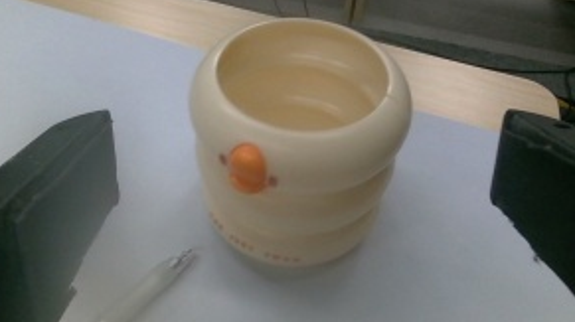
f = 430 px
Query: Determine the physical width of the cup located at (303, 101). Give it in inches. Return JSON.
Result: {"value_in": 3.5}
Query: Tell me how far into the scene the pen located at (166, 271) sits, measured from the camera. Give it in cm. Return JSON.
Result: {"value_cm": 21.9}
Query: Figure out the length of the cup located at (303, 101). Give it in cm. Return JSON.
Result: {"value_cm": 12.5}
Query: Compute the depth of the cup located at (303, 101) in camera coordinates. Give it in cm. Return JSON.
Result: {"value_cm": 23.7}
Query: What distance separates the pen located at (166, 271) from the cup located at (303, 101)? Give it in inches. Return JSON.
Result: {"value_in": 4.5}
